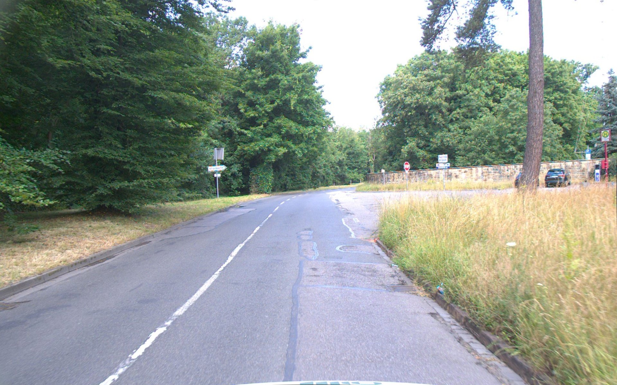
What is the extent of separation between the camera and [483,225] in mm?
7417

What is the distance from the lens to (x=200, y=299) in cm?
692

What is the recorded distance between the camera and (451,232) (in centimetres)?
813

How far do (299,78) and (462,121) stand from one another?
99.7ft

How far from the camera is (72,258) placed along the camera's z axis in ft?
36.6

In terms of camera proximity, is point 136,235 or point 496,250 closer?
point 496,250

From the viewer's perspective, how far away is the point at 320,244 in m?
12.4

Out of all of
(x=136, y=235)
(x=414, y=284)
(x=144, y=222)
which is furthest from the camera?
(x=144, y=222)

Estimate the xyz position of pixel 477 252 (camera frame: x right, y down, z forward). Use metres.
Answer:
(2.14, 0.79, 6.78)

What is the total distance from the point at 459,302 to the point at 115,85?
54.5 feet

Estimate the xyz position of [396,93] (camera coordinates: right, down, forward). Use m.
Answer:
(12.18, -13.48, 76.43)

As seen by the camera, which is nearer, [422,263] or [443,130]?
[422,263]

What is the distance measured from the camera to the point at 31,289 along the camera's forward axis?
8816 millimetres

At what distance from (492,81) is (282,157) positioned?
112 feet

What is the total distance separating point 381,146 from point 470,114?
14.4m

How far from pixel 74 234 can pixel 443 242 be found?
10392 mm

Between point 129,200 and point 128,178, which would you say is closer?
point 129,200

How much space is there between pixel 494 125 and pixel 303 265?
61749 mm

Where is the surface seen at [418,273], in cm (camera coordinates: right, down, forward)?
(166, 128, 826)

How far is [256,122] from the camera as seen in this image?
56410 millimetres

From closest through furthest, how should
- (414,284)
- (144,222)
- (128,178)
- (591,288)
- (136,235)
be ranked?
(591,288) < (414,284) < (136,235) < (144,222) < (128,178)

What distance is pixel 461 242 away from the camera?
7301mm

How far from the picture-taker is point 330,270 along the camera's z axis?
896 centimetres
